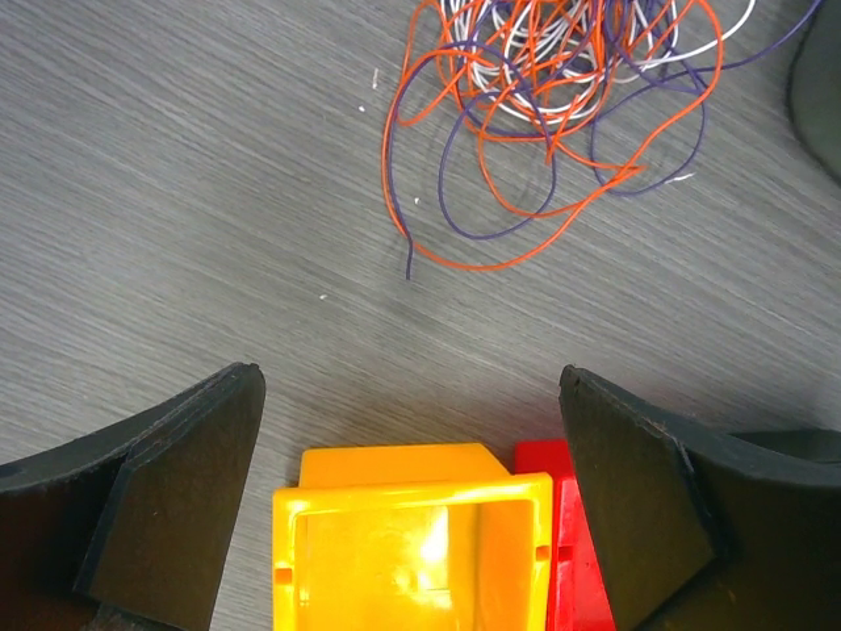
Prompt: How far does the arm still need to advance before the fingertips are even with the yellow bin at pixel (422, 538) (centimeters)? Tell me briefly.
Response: Roughly 1.0 cm ahead of the tips.

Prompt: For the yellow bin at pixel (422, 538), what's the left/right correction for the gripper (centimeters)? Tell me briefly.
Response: Around 0.4 cm right.

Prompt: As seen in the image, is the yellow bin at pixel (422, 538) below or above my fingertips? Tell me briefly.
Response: The yellow bin at pixel (422, 538) appears below the fingertips in the image.

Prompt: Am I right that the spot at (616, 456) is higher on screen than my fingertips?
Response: No.

